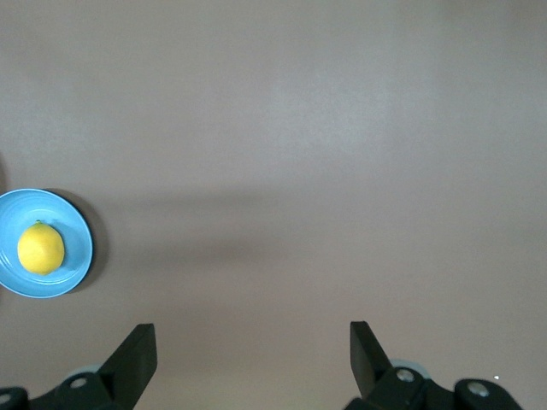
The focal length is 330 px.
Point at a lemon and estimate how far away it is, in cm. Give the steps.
Pixel: (40, 248)
Edges: (23, 232), (58, 267)
Span in the image = √((58 - 23)² + (267 - 232)²) = 49 px
True span ≈ 7.9 cm
Distance = focal length × true span / span in the image = 330 × 7.9 / 49 = 53.2 cm
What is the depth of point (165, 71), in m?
0.552
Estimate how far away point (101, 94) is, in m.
0.558
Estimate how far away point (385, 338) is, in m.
0.622
